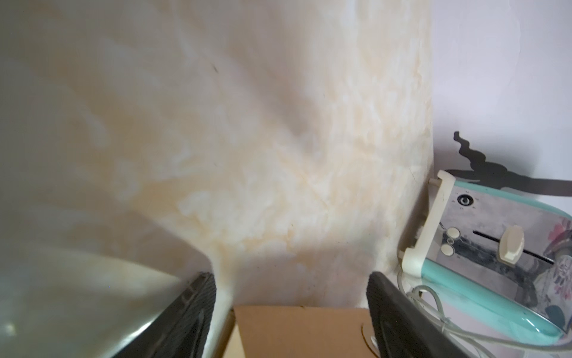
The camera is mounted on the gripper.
- depth gap the surface at x=400, y=174 vs the surface at x=139, y=314: 175 millimetres
- depth gap the surface at x=495, y=133 vs the surface at x=263, y=192: 206 millimetres
- depth gap the surface at x=503, y=295 vs the surface at x=130, y=234: 190 millimetres
- estimated 3D distance, the surface at x=263, y=192 to the surface at x=503, y=295: 353 millimetres
- estimated depth of the surface at x=250, y=56: 78 millimetres
- Euclidean the surface at x=130, y=234–the surface at x=495, y=133: 448 millimetres
- the surface at x=139, y=314 to the surface at x=250, y=56 dist: 99 millimetres
